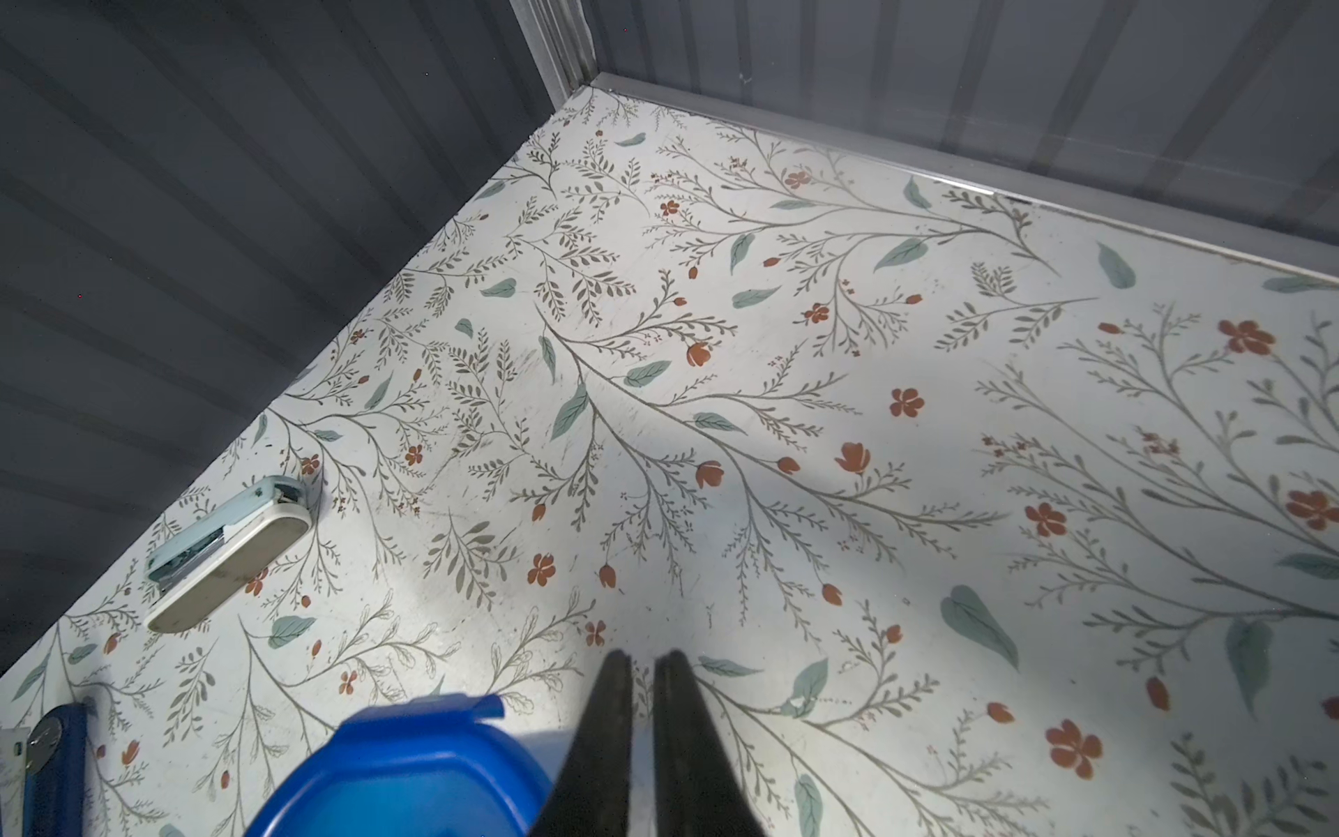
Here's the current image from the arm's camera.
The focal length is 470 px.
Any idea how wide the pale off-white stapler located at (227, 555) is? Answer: About 4.7 centimetres, judging by the image.
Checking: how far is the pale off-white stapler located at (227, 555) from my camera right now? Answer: It's about 28.9 centimetres away.
